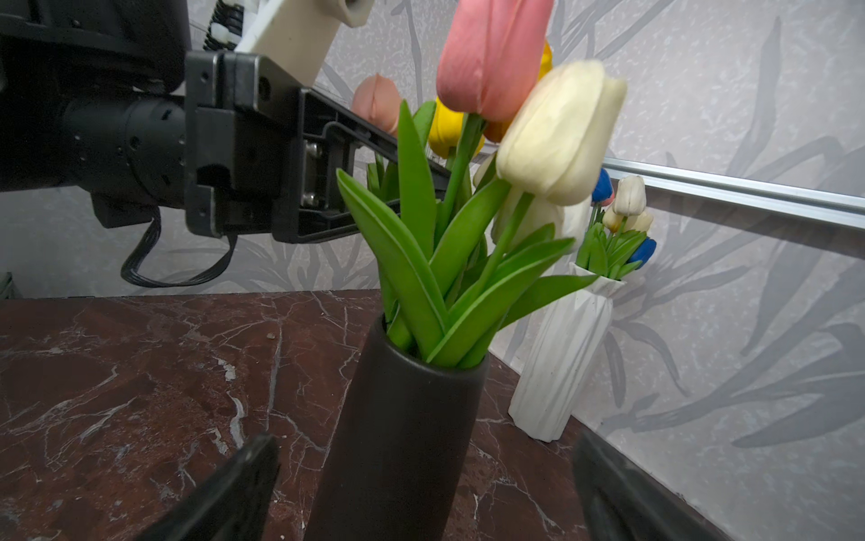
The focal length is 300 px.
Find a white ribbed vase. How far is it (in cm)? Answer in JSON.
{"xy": [561, 356], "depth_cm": 41.5}
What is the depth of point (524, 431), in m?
0.46
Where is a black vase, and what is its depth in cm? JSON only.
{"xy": [398, 445], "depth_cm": 15.8}
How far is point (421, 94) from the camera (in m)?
0.77
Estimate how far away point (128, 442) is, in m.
0.29
